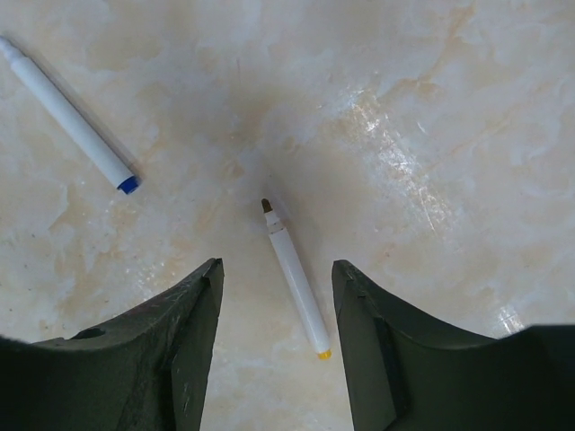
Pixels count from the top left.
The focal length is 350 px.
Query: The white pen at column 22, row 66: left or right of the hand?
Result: Left
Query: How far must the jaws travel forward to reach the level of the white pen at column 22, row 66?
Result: 2.6 in
